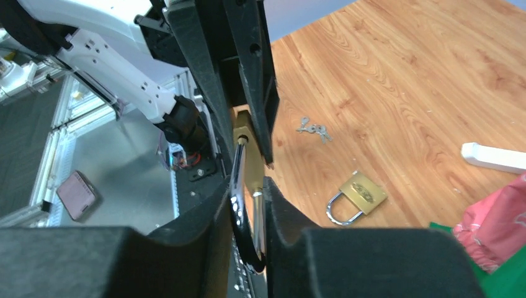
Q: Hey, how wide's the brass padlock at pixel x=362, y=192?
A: around 59 mm
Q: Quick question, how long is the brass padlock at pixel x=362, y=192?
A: around 98 mm
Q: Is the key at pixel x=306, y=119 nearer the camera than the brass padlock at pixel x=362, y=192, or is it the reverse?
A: the brass padlock
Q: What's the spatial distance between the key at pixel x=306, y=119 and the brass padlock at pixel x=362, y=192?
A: around 212 mm
